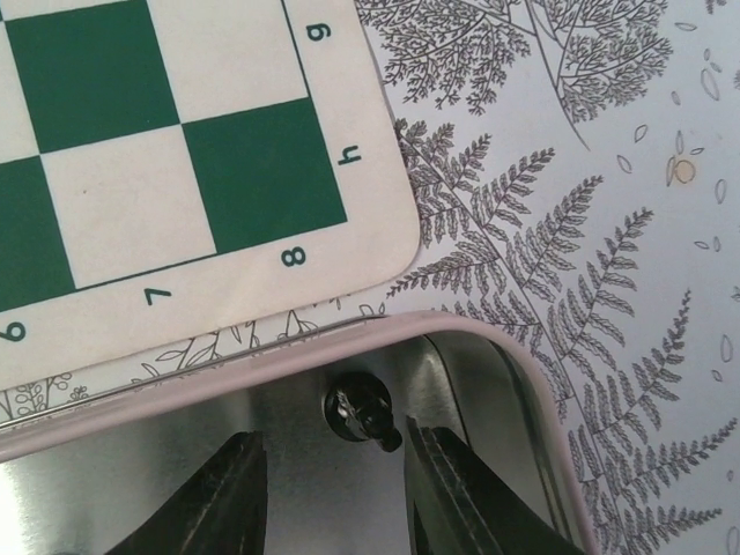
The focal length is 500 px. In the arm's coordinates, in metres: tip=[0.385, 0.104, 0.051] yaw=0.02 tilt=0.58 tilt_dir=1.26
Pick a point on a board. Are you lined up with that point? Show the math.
Board: pixel (127, 184)
Where the gripper would land: (319, 425)
Offset right in the picture ≈ -0.051 m
Offset up in the picture ≈ 0.063 m
Picture right, in the arm's axes = (cos(yaw), sin(yaw)) = (cos(0.02), sin(0.02)) = (1.000, 0.020)
Picture up, in the arm's axes = (-sin(yaw), cos(yaw)) = (-0.020, 1.000)
Move = offset right × picture right + offset up × picture up = -0.051 × (1.000, 0.020) + 0.063 × (-0.020, 1.000) = (-0.052, 0.062) m
Target = tip + move = (0.385, 0.104) + (-0.052, 0.062) = (0.333, 0.166) m
Distance to move = √((-0.052)² + 0.062²) = 0.081 m
Lined up (within 0.02 m)? 0.081 ≥ 0.02, so no
